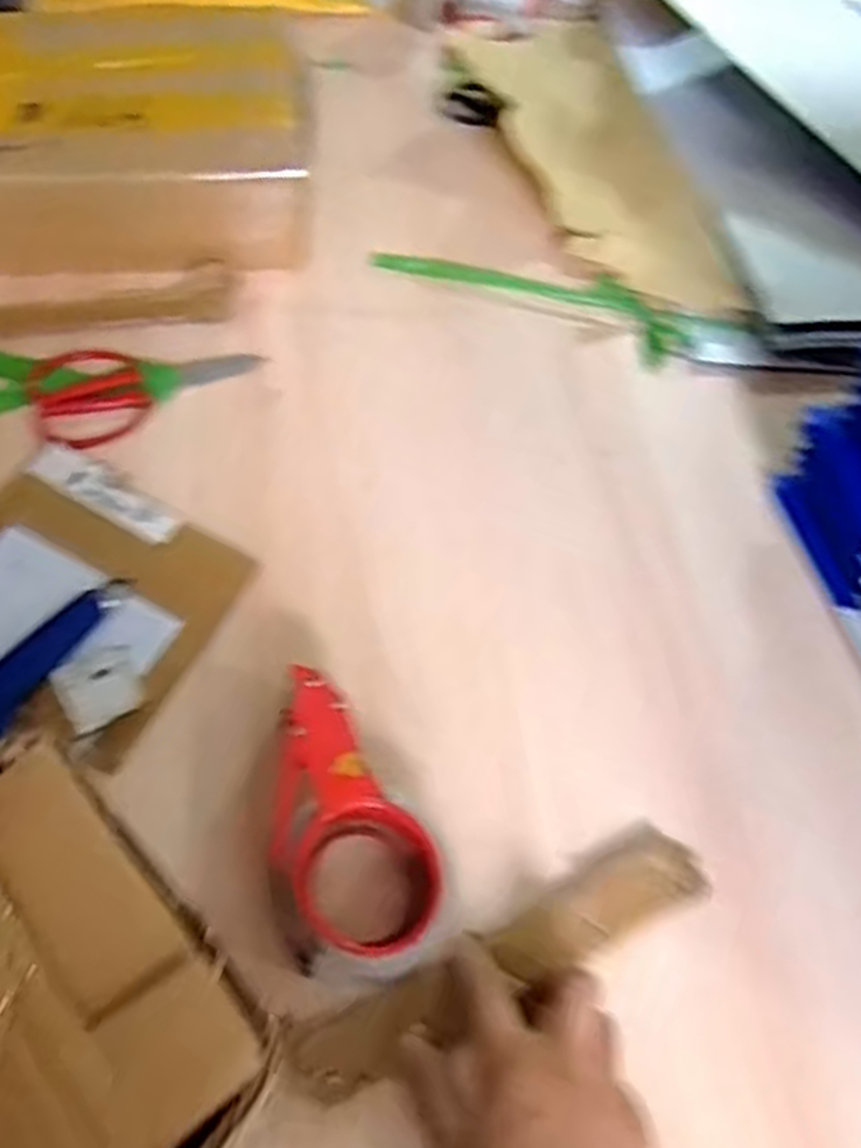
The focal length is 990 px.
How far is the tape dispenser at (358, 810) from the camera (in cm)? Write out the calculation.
Edges: (310, 667), (310, 975)
Actual span ~ 17.7 cm
Span in the image = 975 - 667 = 308 px
Depth = focal length * actual span / span in the image = 990 * 17.7 / 308 = 56.9 cm
